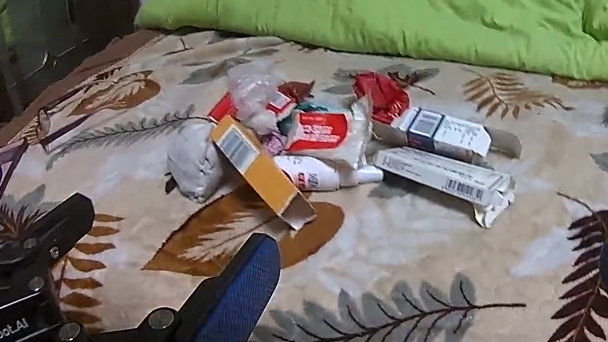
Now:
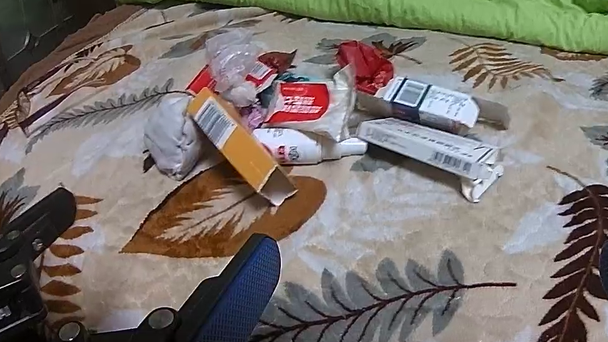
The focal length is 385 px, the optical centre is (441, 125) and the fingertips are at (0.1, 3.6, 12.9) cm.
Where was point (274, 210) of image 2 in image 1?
[293, 233]
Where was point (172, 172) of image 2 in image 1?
[194, 195]
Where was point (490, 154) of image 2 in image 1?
[501, 181]
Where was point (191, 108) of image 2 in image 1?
[213, 134]
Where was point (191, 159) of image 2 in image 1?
[212, 183]
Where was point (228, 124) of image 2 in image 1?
[250, 150]
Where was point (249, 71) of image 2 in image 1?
[270, 100]
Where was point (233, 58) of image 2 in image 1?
[254, 87]
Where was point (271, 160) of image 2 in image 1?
[291, 186]
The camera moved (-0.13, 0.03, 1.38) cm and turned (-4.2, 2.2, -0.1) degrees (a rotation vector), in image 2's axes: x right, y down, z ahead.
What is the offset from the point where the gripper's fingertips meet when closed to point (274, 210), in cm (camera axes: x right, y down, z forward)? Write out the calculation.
Same point in image 1: (293, 233)
Lens distortion: too large to triangulate
Depth by eye ≈ 26.0 cm
Right of the camera ≈ -12.3 cm
Down from the camera ≈ 6.2 cm
From the fingertips = (right, down, depth) - fingertips = (-12.3, 6.2, 26.0) - (0.1, 3.6, 12.9) = (-12.4, 2.6, 13.1) cm
Is that point where the fingertips would close? no
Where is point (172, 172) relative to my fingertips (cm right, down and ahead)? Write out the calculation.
Same point in image 1: (194, 195)
Lens distortion: too large to triangulate
Depth by eye ≈ 26.4 cm
Right of the camera ≈ -22.6 cm
Down from the camera ≈ 3.9 cm
From the fingertips = (right, down, depth) - fingertips = (-22.6, 3.9, 26.4) - (0.1, 3.6, 12.9) = (-22.7, 0.3, 13.5) cm
Is that point where the fingertips would close? no
